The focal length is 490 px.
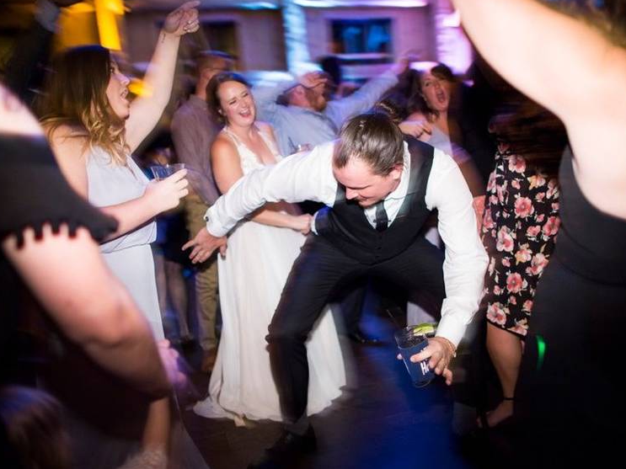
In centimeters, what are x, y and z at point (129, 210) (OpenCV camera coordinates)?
(-58, -8, 157)

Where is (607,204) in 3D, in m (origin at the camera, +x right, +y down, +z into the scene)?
(0.56, -0.06, 0.92)

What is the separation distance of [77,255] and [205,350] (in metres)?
2.47

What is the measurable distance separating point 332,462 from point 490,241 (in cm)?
114

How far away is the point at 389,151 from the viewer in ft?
5.59

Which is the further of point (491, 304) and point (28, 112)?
point (491, 304)

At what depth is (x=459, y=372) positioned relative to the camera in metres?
2.08

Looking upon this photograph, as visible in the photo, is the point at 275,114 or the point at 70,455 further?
the point at 275,114

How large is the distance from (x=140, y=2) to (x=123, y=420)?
26.1 feet

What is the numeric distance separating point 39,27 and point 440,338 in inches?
73.1

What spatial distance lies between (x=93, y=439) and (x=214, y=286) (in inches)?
66.3

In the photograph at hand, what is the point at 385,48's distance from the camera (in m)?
9.48

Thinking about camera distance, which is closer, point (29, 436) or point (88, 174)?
point (29, 436)

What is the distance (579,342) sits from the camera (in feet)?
3.42

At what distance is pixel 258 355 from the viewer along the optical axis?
237cm

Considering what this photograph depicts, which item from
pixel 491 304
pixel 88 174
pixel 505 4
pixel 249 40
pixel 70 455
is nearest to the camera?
pixel 505 4

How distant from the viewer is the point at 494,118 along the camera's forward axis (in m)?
2.14

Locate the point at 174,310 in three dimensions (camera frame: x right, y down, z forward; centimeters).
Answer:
(-99, 54, 356)

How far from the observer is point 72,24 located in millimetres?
6728

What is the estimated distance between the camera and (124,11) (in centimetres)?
775

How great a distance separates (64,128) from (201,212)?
1562 millimetres

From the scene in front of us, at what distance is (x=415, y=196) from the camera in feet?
6.26

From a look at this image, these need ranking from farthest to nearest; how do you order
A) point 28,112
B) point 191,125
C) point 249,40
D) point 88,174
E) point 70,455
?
point 249,40 > point 191,125 > point 88,174 > point 70,455 > point 28,112
